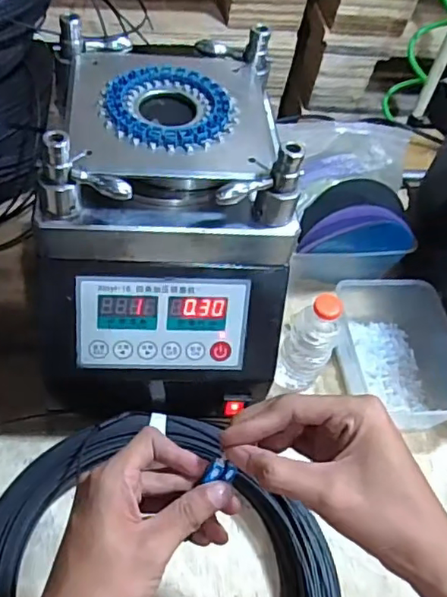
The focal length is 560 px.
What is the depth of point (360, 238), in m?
0.666
